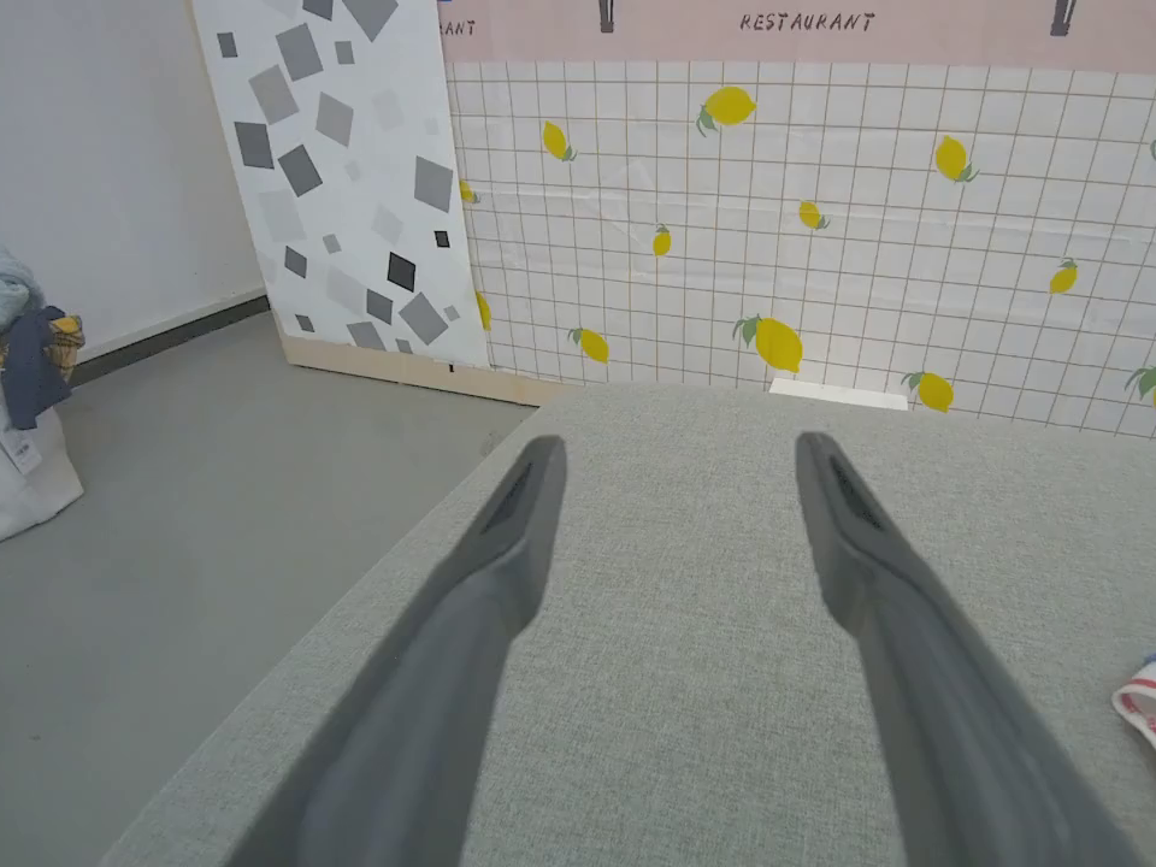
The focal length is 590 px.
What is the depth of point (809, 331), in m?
0.963
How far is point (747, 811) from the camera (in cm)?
20.3
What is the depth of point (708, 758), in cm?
21.9
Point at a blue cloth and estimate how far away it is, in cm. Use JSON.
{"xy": [36, 387], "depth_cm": 87.8}
